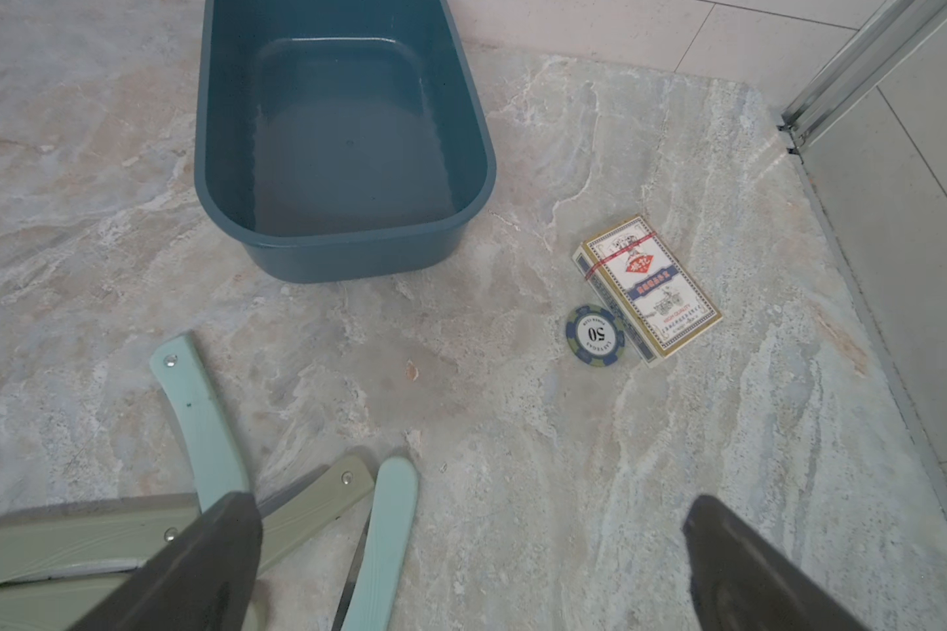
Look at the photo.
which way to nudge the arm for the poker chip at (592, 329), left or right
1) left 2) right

2

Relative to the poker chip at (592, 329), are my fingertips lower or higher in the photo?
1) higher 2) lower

2

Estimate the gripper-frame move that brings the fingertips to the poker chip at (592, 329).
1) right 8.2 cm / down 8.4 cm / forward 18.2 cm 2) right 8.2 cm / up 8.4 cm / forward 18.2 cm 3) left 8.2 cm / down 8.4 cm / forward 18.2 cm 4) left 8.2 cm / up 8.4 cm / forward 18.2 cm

1

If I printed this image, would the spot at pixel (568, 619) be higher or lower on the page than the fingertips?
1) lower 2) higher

1

